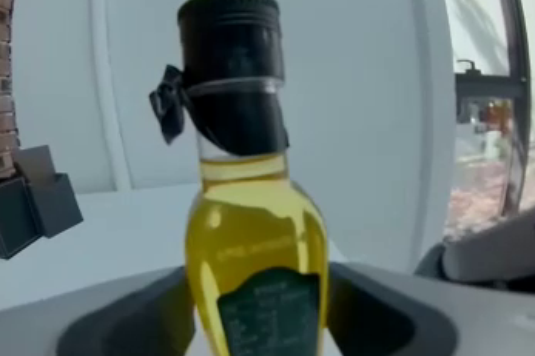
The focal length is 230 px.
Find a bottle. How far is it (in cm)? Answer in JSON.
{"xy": [256, 233], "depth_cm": 8.5}
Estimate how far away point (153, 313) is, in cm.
6.9
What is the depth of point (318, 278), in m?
0.091
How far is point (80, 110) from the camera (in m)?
0.552
